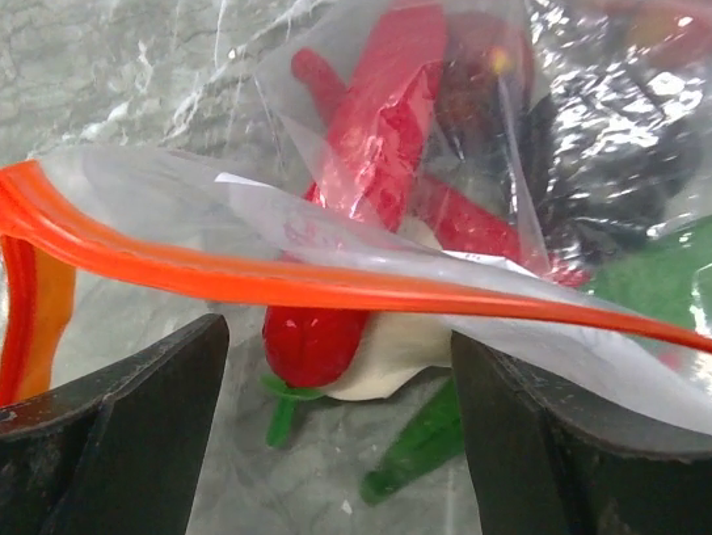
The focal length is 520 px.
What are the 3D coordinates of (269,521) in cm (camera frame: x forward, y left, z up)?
(16.2, 2.8, -8.1)

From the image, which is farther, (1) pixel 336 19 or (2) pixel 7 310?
(1) pixel 336 19

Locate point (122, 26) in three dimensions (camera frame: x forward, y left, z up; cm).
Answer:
(18.1, 8.3, 8.5)

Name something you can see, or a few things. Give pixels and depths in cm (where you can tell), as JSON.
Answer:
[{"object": "orange zip strip", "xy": [241, 273]}, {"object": "fake food", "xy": [595, 175]}, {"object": "long red pepper", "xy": [386, 135], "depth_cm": 14.4}]

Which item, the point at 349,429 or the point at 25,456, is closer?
the point at 25,456

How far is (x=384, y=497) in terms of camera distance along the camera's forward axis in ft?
0.565

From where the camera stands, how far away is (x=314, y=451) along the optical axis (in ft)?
0.557

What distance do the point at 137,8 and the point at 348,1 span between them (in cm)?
8.0

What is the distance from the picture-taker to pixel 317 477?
16.8cm

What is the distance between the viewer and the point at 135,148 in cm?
17.3

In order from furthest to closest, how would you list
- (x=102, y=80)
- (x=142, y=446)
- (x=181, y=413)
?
(x=102, y=80) → (x=181, y=413) → (x=142, y=446)

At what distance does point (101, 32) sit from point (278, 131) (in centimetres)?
7.0

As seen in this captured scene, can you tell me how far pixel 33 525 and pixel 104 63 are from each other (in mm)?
160

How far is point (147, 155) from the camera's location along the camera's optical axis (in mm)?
172

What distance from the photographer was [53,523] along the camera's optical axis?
6.8 centimetres

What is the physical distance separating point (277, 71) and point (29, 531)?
0.166m

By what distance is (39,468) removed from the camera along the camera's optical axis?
0.064 meters

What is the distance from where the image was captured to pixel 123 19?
7.15 inches
